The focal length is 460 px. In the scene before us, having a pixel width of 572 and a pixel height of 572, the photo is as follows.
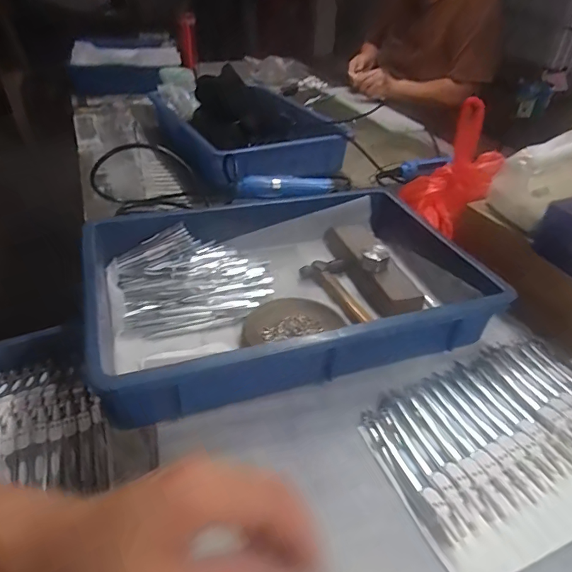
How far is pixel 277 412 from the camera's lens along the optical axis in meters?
0.437

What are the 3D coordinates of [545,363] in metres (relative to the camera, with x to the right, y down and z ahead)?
(0.276, 0.082, 0.488)

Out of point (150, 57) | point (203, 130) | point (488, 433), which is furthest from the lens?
point (150, 57)

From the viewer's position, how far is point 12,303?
1.583 m

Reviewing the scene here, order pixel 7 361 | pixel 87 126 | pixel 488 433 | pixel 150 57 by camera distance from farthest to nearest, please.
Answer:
pixel 150 57 > pixel 87 126 > pixel 7 361 > pixel 488 433

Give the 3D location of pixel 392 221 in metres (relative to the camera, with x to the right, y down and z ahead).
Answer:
(0.160, -0.097, 0.690)

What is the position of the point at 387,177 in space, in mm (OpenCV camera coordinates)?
(180, -194, 820)

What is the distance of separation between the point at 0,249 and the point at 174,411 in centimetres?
159.3

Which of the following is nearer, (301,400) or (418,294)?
(301,400)

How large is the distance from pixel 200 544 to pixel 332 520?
0.572 feet

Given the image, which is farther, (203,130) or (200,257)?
(203,130)

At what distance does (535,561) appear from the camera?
1.116 feet

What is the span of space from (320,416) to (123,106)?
983mm

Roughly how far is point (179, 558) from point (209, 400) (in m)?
0.203

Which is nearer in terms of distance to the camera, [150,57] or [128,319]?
[128,319]

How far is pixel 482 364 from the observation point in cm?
50.0

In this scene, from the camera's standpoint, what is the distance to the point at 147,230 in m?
0.586

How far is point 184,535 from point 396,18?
4.544 ft

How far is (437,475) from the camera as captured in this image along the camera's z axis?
1.248ft

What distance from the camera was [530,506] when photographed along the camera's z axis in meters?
0.370

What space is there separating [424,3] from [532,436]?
1178 millimetres

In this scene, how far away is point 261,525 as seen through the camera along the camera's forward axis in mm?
222

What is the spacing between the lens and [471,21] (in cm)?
113.4
